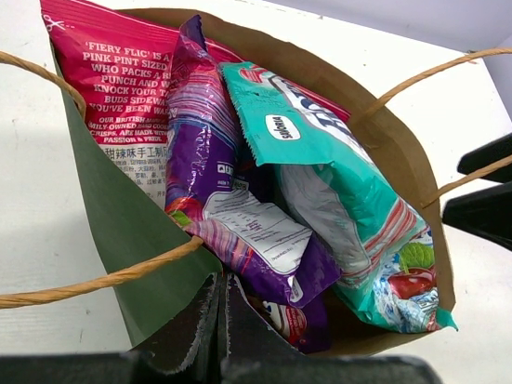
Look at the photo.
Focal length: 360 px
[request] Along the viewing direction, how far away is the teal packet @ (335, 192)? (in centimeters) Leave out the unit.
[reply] 12.5
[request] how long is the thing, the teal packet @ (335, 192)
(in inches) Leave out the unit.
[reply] 6.0
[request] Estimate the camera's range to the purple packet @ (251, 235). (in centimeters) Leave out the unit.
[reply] 14.2
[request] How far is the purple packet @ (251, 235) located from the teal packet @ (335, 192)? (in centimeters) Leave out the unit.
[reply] 3.7
